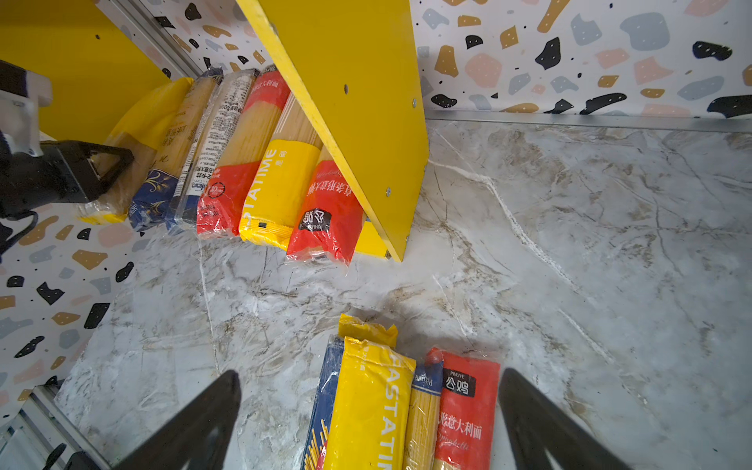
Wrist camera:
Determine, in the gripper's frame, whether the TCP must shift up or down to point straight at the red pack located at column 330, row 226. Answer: down
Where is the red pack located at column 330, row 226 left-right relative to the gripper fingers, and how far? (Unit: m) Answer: left: 0.036 meters
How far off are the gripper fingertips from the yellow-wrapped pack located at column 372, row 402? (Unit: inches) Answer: 8.8 inches
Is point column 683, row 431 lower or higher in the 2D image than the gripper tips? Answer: lower
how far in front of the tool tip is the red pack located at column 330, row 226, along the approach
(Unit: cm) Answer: 16.9 centimeters
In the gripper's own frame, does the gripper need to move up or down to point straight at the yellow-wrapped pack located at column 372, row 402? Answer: down
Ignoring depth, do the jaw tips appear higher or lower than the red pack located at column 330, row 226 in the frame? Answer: lower
